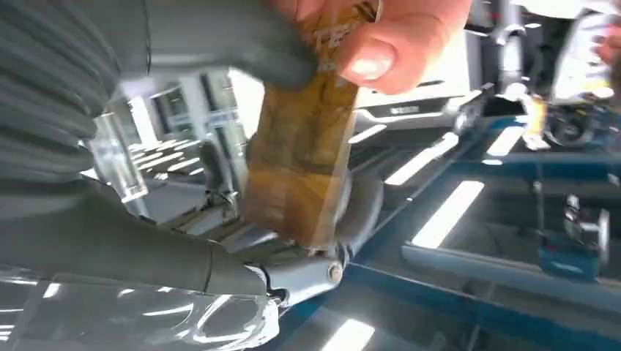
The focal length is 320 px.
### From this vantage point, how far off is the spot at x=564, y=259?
~164 cm

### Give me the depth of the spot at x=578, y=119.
~149 cm

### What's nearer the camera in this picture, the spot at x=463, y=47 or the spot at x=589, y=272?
The spot at x=589, y=272

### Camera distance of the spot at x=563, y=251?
~164 cm

